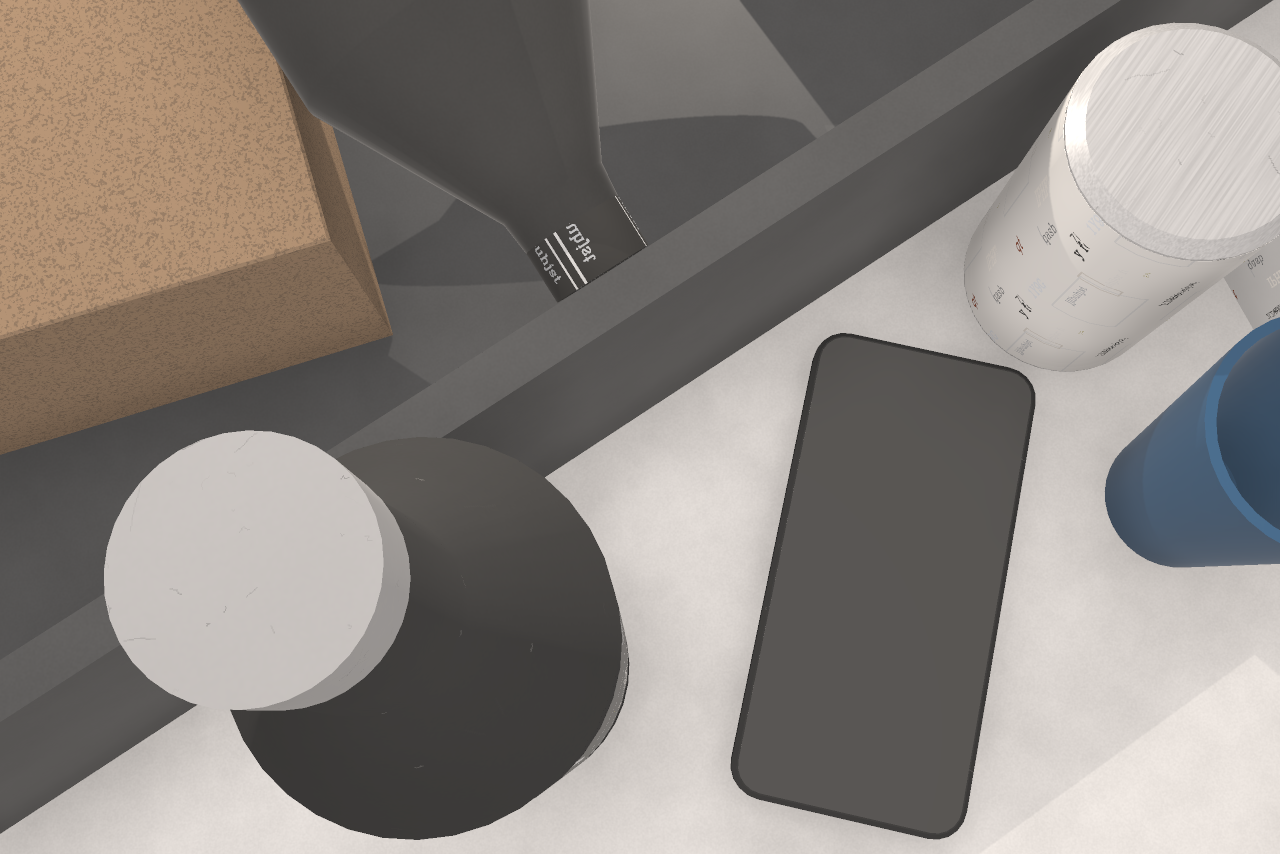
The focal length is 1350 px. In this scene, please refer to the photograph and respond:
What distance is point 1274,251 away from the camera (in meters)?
0.431

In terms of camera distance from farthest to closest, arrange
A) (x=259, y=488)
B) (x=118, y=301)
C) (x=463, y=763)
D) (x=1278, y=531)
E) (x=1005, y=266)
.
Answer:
(x=1005, y=266) → (x=118, y=301) → (x=1278, y=531) → (x=463, y=763) → (x=259, y=488)

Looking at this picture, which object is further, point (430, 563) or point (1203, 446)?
point (1203, 446)

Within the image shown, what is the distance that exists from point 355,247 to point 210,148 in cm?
6.4

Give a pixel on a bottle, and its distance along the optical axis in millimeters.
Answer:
(376, 618), 146 millimeters

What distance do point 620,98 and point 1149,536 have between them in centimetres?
23.0

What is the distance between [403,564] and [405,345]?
30.9 cm

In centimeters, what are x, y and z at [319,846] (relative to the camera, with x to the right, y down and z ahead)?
(-10.1, 13.3, 42.8)

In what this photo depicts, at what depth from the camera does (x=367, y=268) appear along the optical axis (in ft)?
1.452

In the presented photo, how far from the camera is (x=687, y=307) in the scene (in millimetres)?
366

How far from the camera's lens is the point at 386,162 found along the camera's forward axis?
473mm

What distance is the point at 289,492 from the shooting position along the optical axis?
0.147 metres

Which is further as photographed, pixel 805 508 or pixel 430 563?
pixel 805 508

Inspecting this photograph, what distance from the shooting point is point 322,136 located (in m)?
0.431

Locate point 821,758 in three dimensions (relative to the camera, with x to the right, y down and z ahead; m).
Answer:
(0.057, 0.104, 0.425)

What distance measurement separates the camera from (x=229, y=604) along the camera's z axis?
144 mm

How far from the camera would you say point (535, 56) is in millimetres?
342

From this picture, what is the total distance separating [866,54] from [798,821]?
0.265 m
